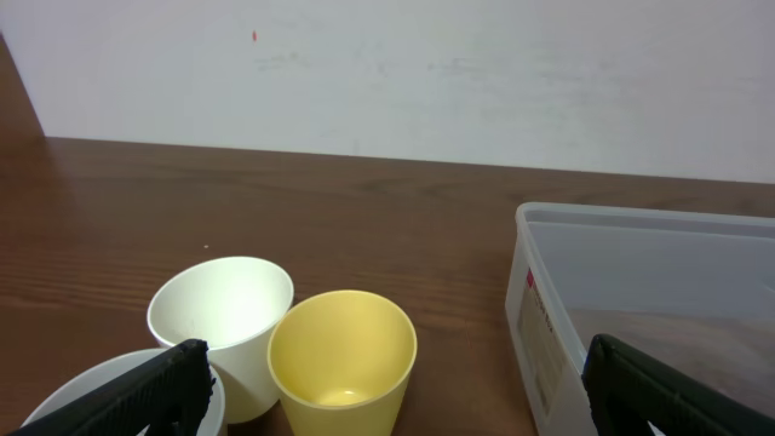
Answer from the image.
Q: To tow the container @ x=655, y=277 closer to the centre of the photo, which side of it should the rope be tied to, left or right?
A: Left
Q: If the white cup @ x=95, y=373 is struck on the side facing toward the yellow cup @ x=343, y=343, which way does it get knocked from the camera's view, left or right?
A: Left
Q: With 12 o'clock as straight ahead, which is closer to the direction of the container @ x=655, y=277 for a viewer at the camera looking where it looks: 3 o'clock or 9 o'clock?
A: 3 o'clock
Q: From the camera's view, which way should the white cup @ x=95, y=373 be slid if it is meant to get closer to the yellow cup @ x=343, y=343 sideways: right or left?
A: Right
